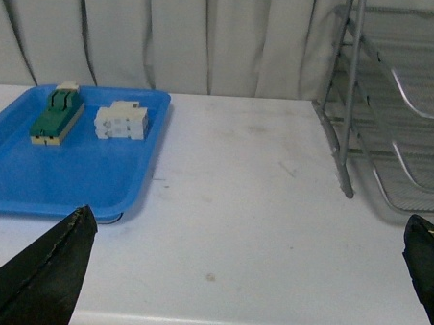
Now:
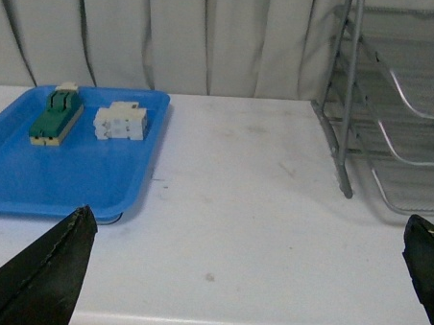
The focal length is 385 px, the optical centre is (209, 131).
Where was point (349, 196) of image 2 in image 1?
[350, 196]
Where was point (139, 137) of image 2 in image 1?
[140, 137]
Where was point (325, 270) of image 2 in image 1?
[325, 271]
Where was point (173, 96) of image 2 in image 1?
[174, 95]
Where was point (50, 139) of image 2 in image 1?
[50, 138]
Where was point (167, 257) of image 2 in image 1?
[168, 257]
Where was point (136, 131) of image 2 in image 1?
[137, 131]
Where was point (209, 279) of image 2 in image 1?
[210, 279]
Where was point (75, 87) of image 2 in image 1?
[76, 87]
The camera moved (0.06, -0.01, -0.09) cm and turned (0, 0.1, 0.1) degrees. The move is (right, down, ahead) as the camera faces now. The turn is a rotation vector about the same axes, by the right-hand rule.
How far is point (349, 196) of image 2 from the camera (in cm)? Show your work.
In image 1: (350, 196)
Lens distortion: small
Corrected for the turn = (350, 196) rotated by (0, -0.1, -0.1) degrees = (349, 196)
Parallax in x = 349 − 349 = 0 px, too small to triangulate
Estimated depth ≈ 50.7 cm
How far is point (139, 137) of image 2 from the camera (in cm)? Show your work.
In image 1: (140, 137)
Lens distortion: small
Corrected for the turn = (140, 137) rotated by (0, -0.1, -0.1) degrees = (139, 137)
Parallax in x = 139 − 139 = 0 px, too small to triangulate
Estimated depth ≈ 62.6 cm
